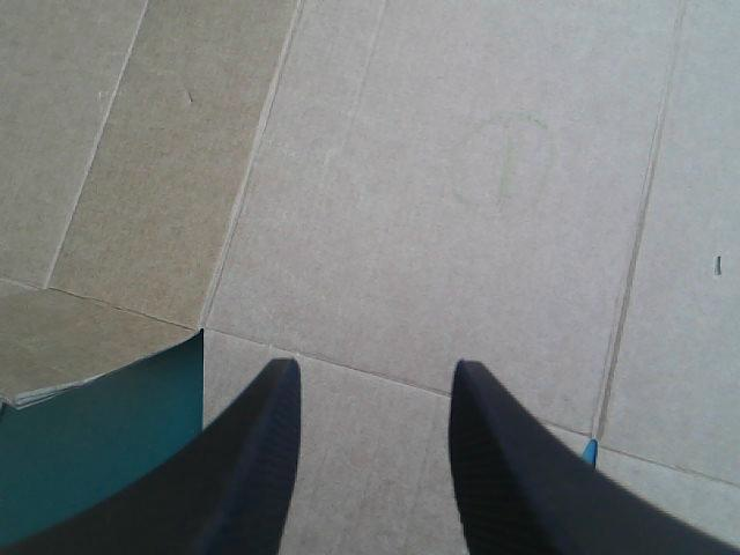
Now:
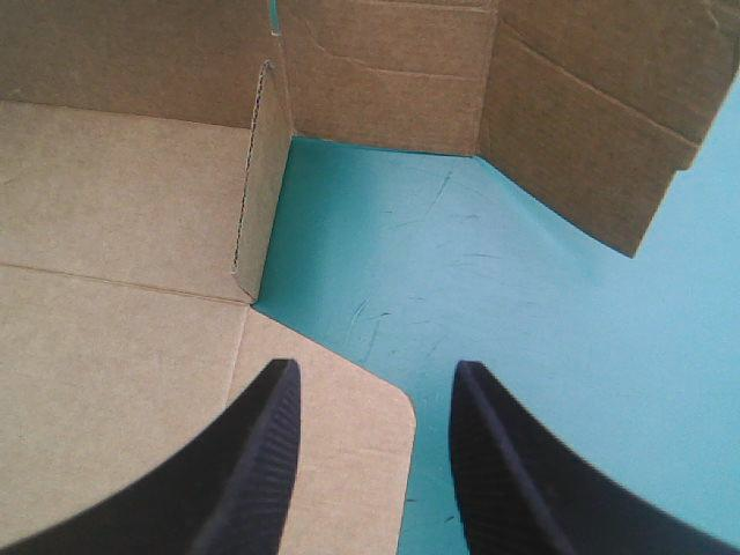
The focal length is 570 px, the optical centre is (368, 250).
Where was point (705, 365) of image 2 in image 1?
out of view
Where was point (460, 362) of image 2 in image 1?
on the gripper
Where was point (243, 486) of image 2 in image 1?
on the gripper
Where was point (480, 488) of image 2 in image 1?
on the gripper
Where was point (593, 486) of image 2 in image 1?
on the gripper
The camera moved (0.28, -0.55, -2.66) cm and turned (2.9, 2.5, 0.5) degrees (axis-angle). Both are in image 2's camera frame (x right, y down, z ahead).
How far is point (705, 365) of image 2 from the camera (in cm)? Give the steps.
In image 1: out of view, so can't triangulate
Depth by eye ≈ 27.6 cm
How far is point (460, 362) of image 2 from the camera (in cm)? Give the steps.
In image 1: it moves with the camera, so can't triangulate
Depth by eye ≈ 11.6 cm
